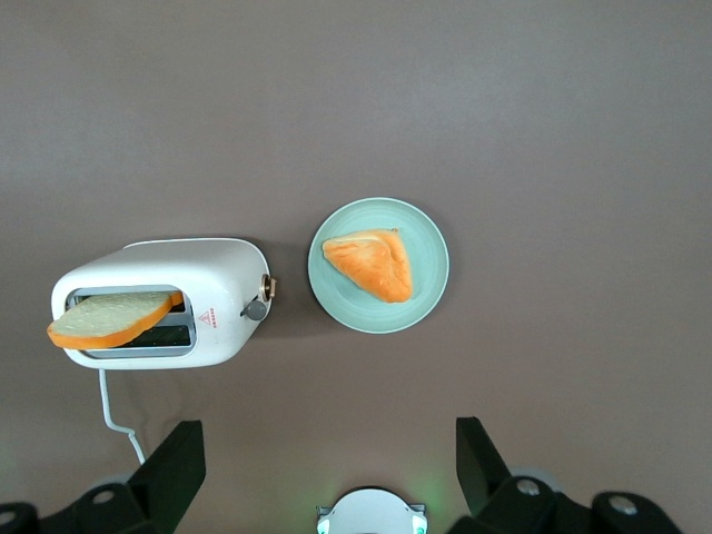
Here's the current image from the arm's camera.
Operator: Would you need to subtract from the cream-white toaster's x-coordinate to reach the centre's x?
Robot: no
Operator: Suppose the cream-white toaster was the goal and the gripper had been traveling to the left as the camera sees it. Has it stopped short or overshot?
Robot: stopped short
